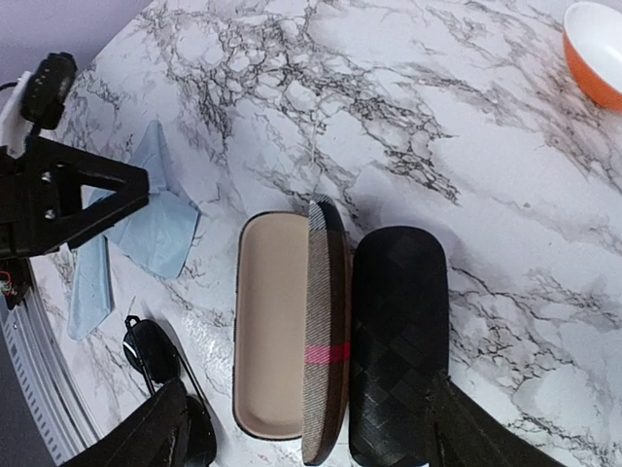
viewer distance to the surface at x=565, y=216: 0.20 m
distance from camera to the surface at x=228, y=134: 0.30 m
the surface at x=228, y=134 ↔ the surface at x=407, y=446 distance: 0.29 m
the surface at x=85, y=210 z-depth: 0.16 m
